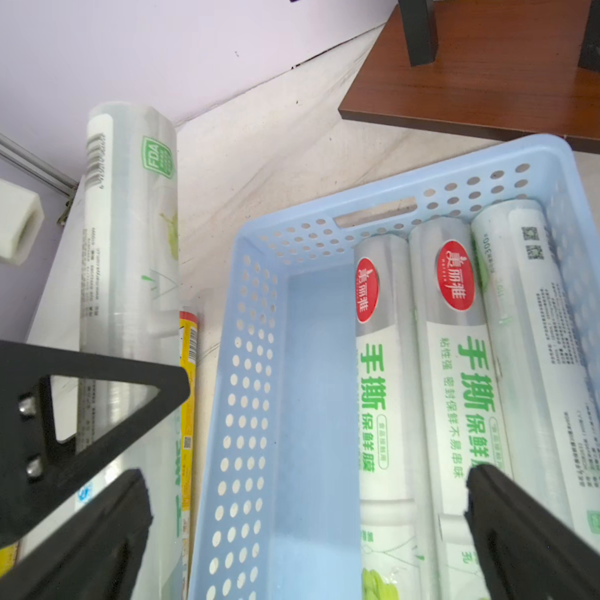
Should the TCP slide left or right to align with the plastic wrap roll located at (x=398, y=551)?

right

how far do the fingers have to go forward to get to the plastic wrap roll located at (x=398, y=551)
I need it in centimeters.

5.6

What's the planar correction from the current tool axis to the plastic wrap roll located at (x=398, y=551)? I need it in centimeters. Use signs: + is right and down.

5.6, 13.5

